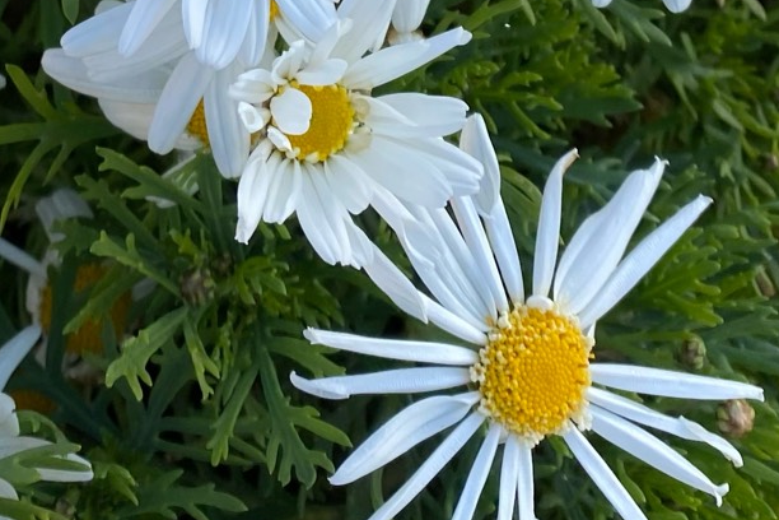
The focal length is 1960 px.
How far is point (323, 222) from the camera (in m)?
0.21
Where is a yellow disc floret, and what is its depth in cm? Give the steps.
Pixel: (533, 371)
Opposite edges: (522, 439), (545, 309)
Apparent size = √((545 − 522)² + (439 − 309)²) = 132 px
Physical size ≈ 1.5 cm
Distance from the camera = focal length × physical size / apparent size = 1960 × 1.5 / 132 = 22.3 cm
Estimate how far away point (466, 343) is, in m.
0.23
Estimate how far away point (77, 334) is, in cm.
25.7
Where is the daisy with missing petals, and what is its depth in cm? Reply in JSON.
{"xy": [519, 372], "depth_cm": 23.1}
